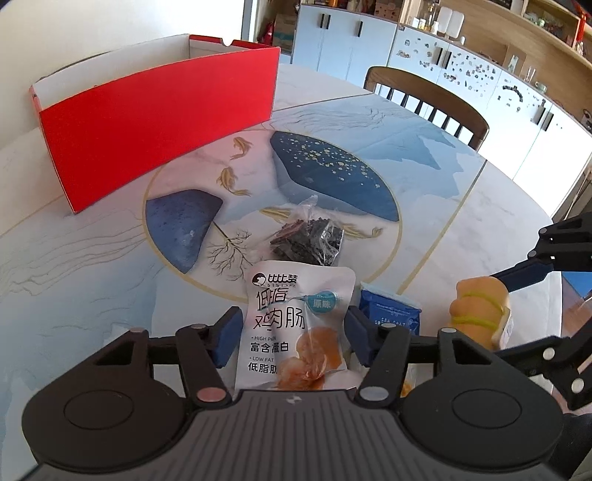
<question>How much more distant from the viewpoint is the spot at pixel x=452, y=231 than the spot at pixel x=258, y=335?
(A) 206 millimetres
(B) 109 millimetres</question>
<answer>B</answer>
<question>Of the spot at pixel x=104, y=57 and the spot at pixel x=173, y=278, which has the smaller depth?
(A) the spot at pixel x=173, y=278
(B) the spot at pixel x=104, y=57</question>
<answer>A</answer>
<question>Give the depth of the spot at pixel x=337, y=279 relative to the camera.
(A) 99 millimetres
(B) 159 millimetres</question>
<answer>B</answer>
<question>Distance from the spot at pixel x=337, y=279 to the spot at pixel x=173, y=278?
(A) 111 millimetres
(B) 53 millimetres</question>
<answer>A</answer>
